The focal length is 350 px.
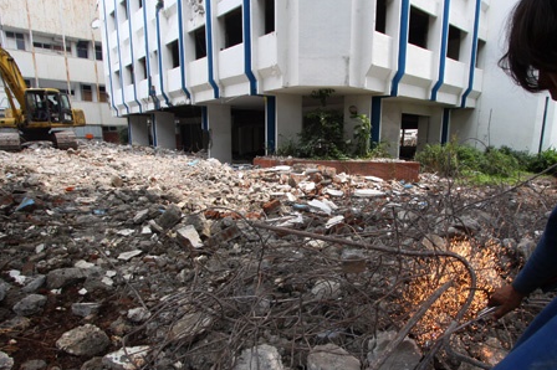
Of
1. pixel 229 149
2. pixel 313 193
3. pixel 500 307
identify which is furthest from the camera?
pixel 229 149

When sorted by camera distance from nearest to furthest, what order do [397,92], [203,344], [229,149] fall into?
[203,344] < [397,92] < [229,149]

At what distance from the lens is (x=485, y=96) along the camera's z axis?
13.1 meters

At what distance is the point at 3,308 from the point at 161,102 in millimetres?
14854

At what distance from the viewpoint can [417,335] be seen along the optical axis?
170 cm

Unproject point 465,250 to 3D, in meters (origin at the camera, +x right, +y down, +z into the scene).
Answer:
(1.36, 0.47, 2.40)

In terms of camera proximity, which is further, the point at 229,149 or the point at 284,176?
the point at 229,149

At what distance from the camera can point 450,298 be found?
6.22ft

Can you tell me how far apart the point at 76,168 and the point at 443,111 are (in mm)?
12184

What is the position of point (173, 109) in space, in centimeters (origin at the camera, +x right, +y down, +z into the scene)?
(-487, -350, 1746)

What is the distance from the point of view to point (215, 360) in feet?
5.43

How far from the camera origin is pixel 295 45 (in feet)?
29.9

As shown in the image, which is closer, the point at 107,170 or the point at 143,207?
the point at 143,207

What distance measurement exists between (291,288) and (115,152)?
1265 cm

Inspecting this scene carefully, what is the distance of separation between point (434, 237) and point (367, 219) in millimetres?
1341

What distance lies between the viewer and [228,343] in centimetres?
158

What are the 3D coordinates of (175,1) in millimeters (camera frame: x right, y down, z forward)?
(-3606, -6561, 13552)

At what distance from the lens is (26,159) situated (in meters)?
8.64

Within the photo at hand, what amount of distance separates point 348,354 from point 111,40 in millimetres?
23373

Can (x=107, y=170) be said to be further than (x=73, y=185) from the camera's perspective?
Yes

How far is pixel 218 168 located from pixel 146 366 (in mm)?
6257

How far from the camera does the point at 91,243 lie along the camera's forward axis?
139 inches

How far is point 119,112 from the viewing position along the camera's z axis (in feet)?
72.2
